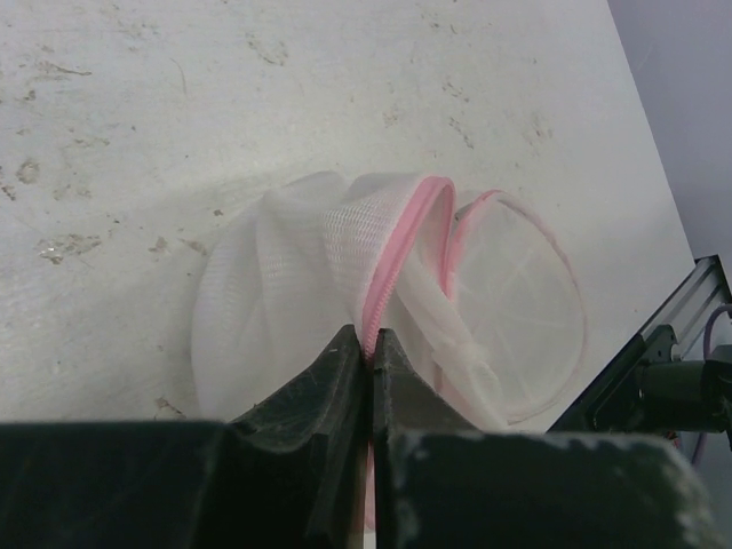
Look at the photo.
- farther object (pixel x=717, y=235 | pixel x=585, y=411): pixel x=717, y=235
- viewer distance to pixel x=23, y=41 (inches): 8.2
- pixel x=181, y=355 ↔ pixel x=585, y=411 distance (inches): 12.9
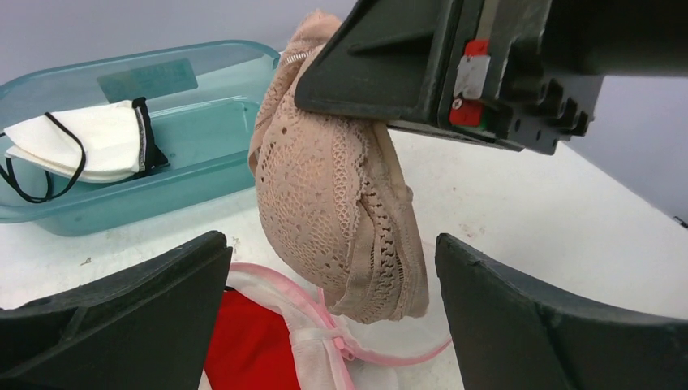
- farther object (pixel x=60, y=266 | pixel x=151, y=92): pixel x=151, y=92
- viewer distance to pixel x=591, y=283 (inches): 15.8
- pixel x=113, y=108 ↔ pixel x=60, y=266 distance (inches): 8.4
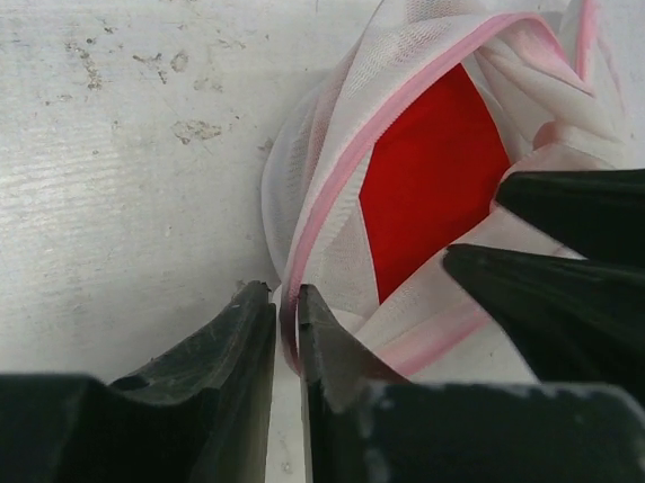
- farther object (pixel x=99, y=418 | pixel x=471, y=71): pixel x=471, y=71
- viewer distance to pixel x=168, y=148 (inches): 8.5
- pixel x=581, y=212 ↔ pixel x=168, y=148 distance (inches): 6.5
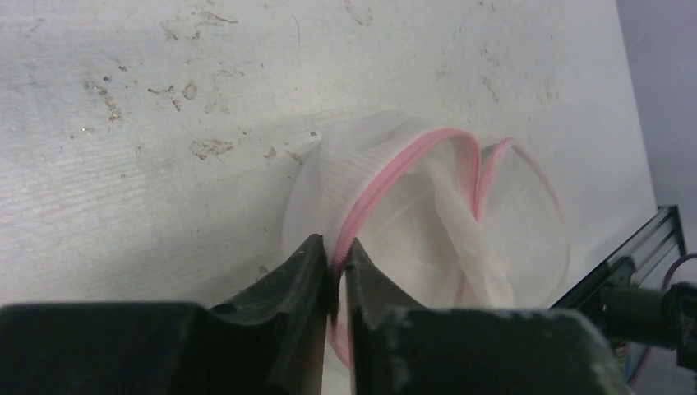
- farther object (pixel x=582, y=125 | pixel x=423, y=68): pixel x=582, y=125
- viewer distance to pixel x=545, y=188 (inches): 15.0
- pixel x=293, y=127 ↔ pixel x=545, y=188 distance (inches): 11.6
